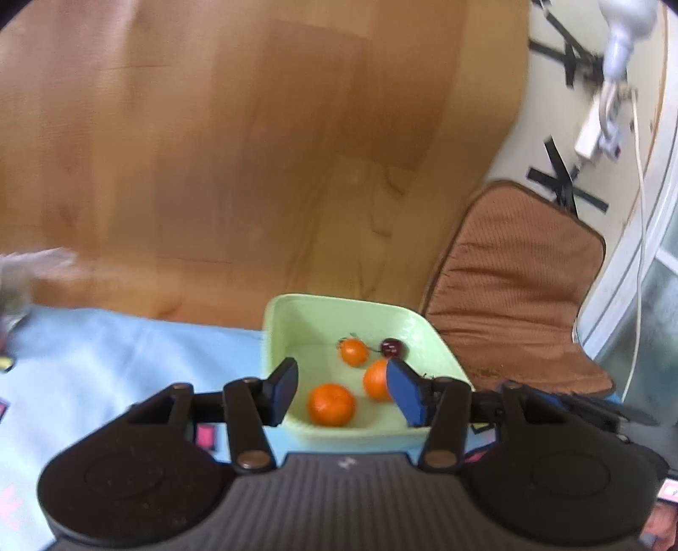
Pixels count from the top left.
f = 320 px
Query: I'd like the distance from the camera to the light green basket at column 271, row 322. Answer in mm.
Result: 269 millimetres
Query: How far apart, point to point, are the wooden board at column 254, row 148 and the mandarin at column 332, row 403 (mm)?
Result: 230 millimetres
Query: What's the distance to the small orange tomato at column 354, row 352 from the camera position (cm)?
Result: 30.7 centimetres
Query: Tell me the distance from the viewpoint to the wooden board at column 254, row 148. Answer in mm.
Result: 262 millimetres
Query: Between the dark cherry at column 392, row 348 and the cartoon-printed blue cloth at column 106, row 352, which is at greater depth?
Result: the dark cherry
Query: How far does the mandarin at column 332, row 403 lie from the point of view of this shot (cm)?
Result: 22.9 centimetres
